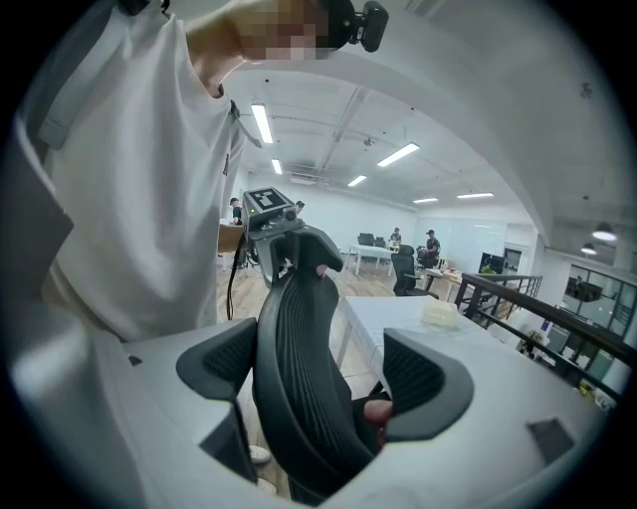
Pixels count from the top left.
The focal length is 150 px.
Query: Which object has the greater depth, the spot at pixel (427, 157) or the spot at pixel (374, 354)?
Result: The spot at pixel (427, 157) is the more distant one.
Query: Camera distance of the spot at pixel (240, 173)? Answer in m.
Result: That's 4.26 meters.
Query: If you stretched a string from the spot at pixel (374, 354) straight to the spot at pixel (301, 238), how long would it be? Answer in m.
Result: It comes to 0.56 meters.
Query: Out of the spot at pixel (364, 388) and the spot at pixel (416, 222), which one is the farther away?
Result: The more distant is the spot at pixel (416, 222).
